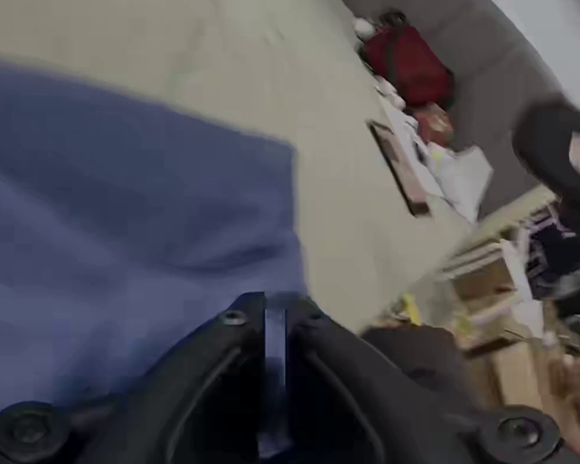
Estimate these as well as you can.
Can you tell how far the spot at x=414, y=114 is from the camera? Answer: 27.4 in.
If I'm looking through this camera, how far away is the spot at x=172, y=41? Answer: 9.6 in.
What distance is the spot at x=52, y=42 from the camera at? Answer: 6.1 in.
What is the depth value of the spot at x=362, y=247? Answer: 12.9 in.
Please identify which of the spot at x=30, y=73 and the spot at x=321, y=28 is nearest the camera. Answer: The spot at x=30, y=73.
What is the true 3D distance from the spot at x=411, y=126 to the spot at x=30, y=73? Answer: 26.7 in.
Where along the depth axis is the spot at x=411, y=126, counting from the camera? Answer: 26.0 in.
